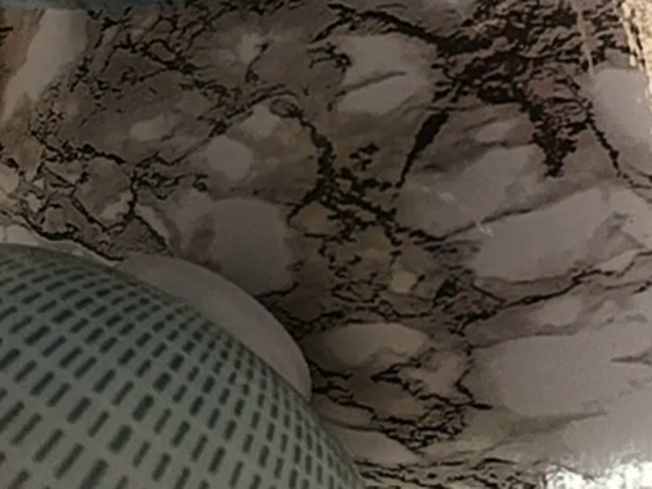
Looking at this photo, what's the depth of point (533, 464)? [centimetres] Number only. 10.8
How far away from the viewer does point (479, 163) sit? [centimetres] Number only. 10.1
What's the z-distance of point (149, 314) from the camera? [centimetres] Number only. 6.4
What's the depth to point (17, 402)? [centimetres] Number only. 4.7
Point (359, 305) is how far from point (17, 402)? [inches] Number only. 3.0
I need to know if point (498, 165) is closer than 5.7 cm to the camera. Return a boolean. false
